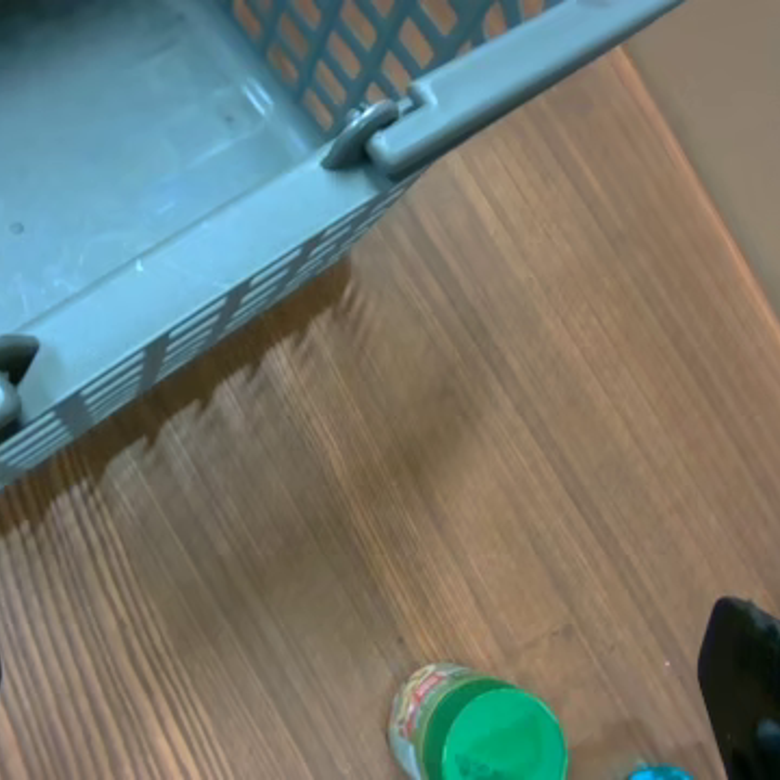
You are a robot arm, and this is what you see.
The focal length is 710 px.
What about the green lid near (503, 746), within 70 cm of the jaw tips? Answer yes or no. yes
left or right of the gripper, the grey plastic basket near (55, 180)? Left for the grey plastic basket near (55, 180).
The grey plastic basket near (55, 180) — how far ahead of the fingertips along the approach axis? Something like 0.331 m.
